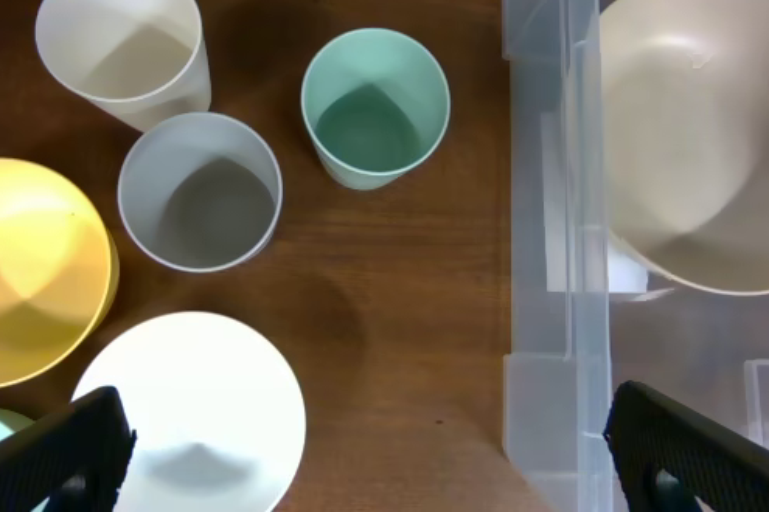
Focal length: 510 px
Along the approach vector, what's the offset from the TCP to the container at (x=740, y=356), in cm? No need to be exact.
20 centimeters
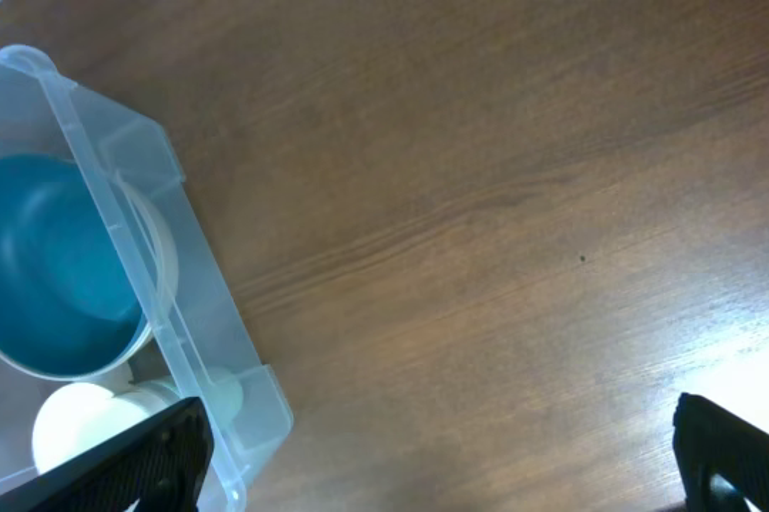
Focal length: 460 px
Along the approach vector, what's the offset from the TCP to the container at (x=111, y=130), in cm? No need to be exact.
32 centimeters
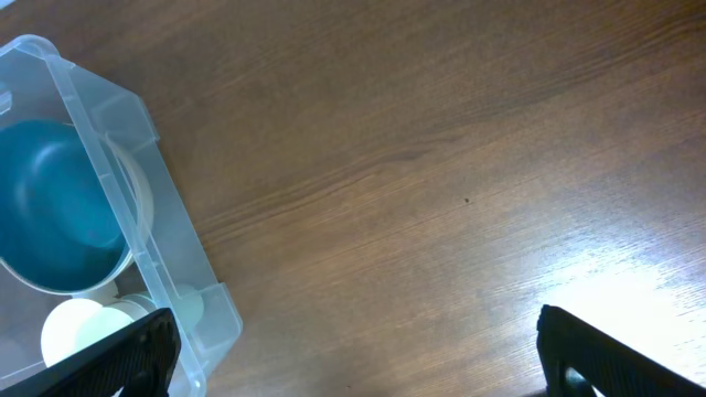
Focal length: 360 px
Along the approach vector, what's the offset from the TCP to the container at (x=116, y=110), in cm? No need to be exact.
34 centimeters
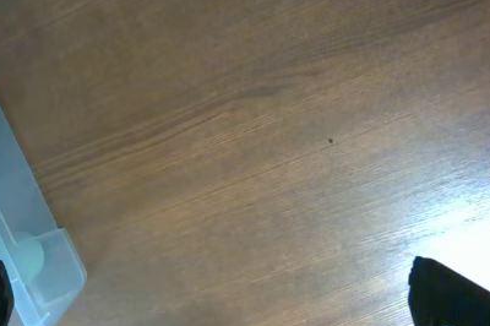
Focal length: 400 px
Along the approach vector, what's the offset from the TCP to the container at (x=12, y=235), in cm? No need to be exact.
23 centimeters
